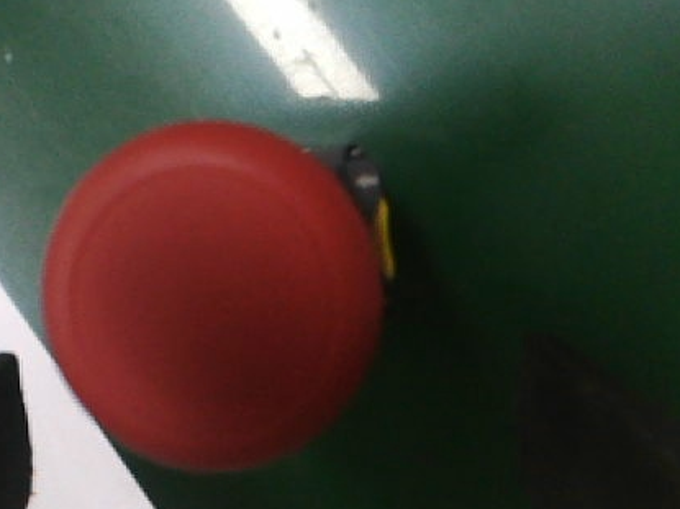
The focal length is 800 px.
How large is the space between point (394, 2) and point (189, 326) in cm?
8.6

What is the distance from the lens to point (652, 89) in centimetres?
15.2

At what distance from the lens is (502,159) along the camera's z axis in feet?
0.51

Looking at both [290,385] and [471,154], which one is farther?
[471,154]

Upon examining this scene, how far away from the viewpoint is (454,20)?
0.500 ft

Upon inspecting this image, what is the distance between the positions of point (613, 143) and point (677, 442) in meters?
0.08

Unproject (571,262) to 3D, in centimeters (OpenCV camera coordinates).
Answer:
(4.3, 0.1, 15.7)

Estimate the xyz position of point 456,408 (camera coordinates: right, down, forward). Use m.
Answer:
(0.022, 0.029, 0.162)

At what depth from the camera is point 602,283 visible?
157 mm

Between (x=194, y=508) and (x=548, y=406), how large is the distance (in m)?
0.09

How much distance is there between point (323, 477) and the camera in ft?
0.54

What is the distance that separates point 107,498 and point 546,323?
0.497 feet

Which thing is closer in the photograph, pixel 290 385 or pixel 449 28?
pixel 290 385

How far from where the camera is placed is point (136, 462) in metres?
0.17

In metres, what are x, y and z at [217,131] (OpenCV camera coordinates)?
(-0.015, -0.015, 0.095)

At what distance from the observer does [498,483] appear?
164 millimetres

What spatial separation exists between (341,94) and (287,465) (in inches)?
2.93

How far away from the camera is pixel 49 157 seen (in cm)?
15.9

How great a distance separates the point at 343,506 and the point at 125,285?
0.290 ft

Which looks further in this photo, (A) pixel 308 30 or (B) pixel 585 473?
(A) pixel 308 30

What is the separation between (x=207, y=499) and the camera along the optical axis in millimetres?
167
